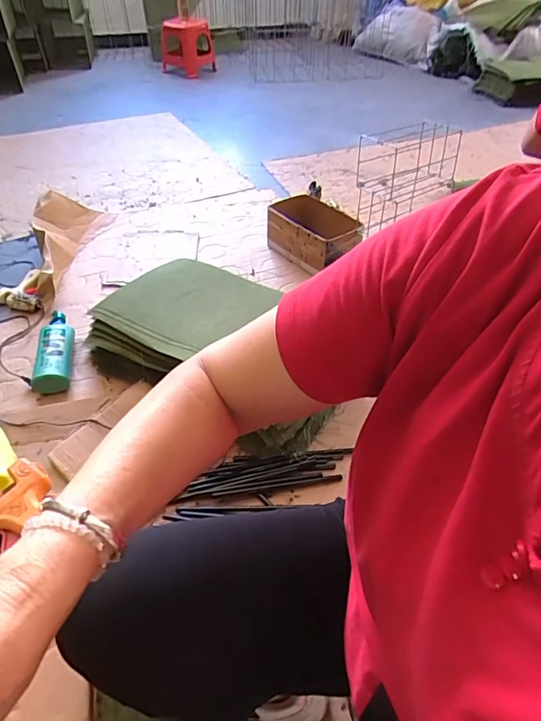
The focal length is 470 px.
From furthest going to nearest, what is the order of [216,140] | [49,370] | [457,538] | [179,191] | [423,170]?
[216,140] → [179,191] → [423,170] → [49,370] → [457,538]

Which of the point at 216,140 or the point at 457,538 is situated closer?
the point at 457,538

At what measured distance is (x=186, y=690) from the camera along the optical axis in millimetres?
421

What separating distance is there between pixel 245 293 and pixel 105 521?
94.7 centimetres

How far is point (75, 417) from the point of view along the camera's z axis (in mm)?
1046

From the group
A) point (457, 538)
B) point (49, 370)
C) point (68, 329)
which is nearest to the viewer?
point (457, 538)

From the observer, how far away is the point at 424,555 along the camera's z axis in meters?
0.275

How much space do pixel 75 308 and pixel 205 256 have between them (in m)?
0.448

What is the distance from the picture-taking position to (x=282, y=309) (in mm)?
344

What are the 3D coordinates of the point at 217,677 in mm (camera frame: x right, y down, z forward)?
(-49, 291, 431)

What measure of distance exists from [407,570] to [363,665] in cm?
17.6

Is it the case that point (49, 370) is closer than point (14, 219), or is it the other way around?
point (49, 370)

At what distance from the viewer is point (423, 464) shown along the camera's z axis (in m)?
0.276

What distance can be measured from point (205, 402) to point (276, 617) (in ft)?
0.747

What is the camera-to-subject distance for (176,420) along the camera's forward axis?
34.9 cm

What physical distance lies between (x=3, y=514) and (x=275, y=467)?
1.762 ft

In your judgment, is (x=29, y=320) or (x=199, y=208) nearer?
(x=29, y=320)

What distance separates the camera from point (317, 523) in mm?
505

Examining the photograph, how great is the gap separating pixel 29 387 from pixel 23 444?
0.169 m

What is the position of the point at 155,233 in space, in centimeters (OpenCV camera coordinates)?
(-39.8, -44.0, 162.1)

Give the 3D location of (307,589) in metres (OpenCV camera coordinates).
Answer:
(0.035, 0.218, 0.446)

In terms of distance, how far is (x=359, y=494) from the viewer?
355 mm

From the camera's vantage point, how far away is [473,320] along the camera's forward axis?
246 millimetres
